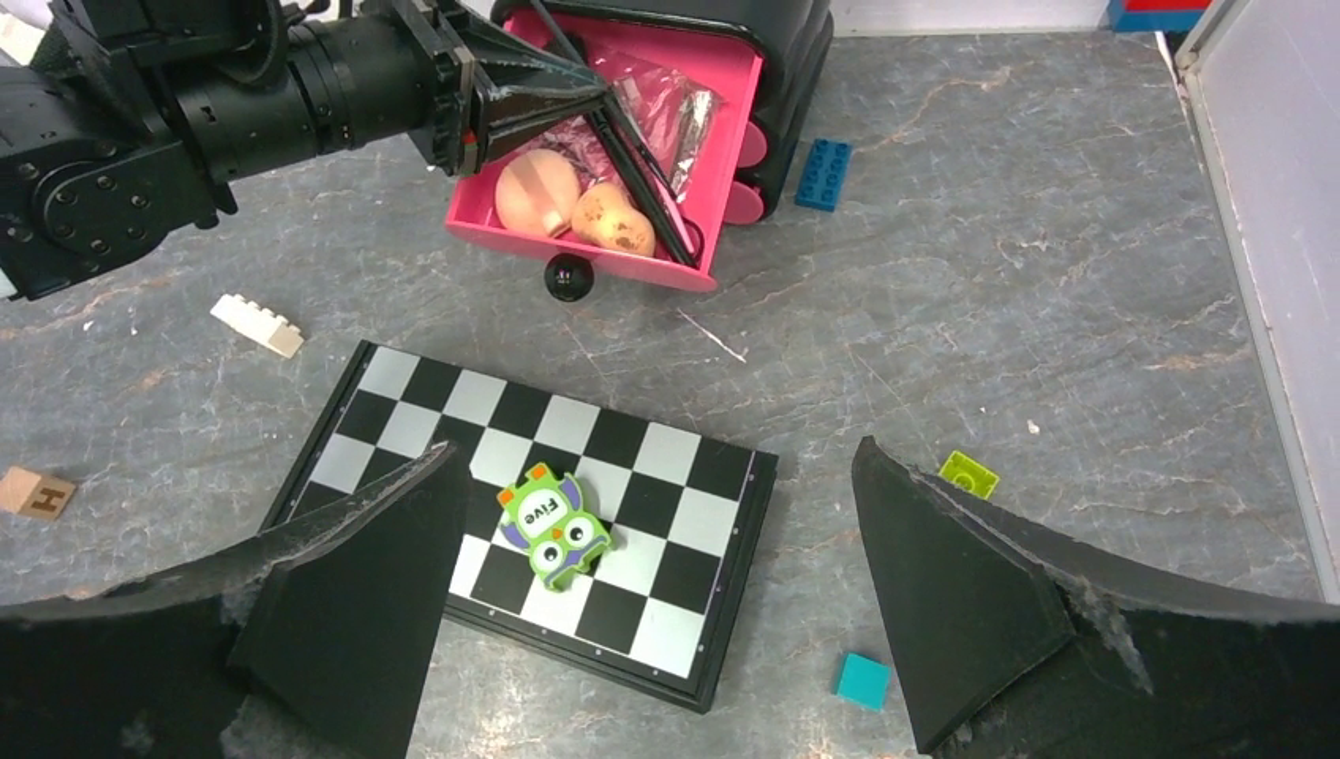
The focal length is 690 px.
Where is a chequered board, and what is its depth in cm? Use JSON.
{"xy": [677, 486], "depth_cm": 43.3}
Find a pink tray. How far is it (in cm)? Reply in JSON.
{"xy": [718, 62], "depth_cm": 42.4}
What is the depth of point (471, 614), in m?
0.416
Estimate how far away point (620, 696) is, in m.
0.423
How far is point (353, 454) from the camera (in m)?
0.469
